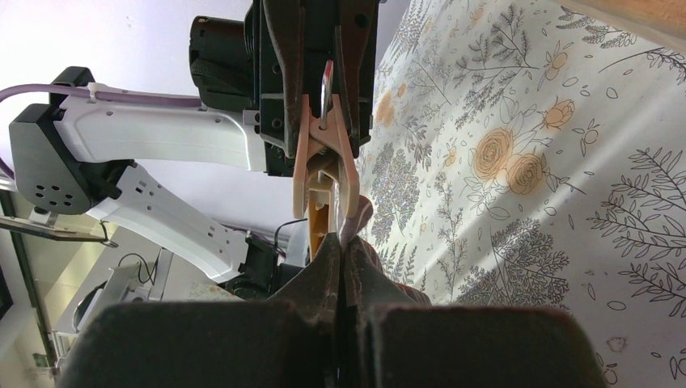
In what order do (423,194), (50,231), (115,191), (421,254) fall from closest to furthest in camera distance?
(421,254) < (423,194) < (115,191) < (50,231)

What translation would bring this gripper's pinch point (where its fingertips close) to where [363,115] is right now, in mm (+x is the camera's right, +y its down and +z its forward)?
(11, -67, 60)

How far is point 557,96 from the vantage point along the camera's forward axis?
0.699 ft

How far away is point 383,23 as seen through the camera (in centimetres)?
57.2

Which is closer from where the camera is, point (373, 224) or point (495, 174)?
point (495, 174)

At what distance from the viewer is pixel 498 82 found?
0.27 meters

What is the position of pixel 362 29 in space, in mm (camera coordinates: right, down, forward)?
(8, -85, 176)

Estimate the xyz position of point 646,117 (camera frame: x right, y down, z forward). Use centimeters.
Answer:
(14.0, -3.8, 16.1)

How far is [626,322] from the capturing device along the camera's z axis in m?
0.15

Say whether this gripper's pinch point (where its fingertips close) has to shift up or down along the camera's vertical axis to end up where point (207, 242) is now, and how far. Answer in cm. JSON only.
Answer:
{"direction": "down", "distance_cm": 4.2}

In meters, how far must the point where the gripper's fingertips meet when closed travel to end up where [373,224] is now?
0.29

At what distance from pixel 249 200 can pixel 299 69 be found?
2.338 feet

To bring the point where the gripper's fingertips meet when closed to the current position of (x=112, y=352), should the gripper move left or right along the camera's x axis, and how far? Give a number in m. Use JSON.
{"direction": "left", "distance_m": 0.020}

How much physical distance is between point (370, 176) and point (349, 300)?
0.41 metres

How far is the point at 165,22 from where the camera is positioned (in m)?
0.57

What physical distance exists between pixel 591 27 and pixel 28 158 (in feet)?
1.45

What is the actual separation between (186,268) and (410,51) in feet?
2.52

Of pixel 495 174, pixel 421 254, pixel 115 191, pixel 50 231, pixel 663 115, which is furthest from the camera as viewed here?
pixel 50 231

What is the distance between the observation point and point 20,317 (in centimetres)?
327.9

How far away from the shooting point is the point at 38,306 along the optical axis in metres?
3.37

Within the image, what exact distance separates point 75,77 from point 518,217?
0.40 meters

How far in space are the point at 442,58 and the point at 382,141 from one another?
140mm

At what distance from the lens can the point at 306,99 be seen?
0.479ft

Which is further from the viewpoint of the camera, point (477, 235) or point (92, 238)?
point (92, 238)

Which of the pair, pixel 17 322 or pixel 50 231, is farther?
pixel 17 322

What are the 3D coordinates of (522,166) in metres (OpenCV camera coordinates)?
(0.114, -0.020, 0.225)

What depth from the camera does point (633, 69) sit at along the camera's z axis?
0.568 ft
